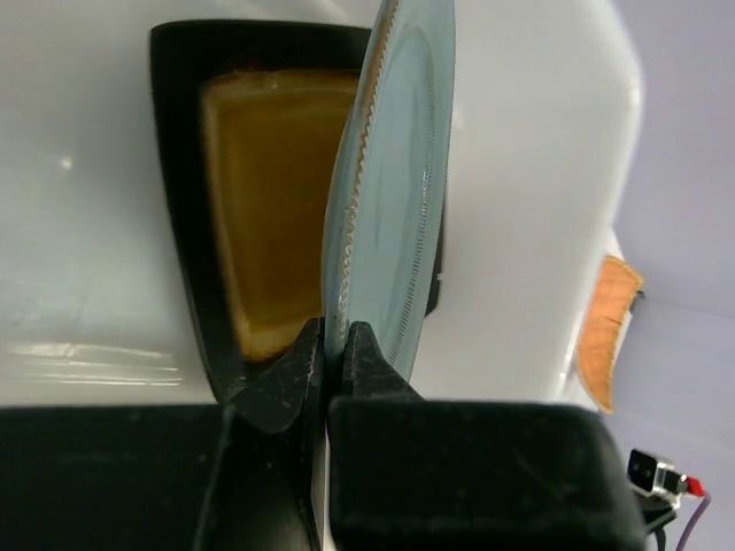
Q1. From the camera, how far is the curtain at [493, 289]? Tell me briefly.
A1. I can't tell, because I don't see any curtain.

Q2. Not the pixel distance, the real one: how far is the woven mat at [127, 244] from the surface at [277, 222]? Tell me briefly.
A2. I can't spot any woven mat.

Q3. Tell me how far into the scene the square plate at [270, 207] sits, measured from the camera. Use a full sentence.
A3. Seen from the camera, the square plate at [270, 207] lies at a depth of 0.242 metres.

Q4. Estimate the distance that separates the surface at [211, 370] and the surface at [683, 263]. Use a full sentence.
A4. From the surface at [211, 370] to the surface at [683, 263] it is 0.812 metres.

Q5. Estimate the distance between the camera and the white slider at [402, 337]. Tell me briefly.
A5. No white slider in view, so I can't say.

